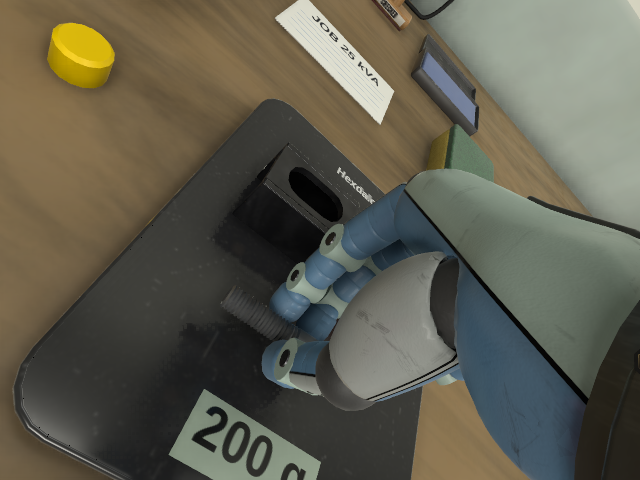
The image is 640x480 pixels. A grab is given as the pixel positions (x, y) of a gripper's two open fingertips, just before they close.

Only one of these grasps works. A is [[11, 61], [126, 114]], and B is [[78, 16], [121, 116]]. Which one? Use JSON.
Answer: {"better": "B", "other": "slips"}

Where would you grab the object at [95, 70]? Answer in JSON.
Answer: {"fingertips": [[20, 38], [132, 85]]}

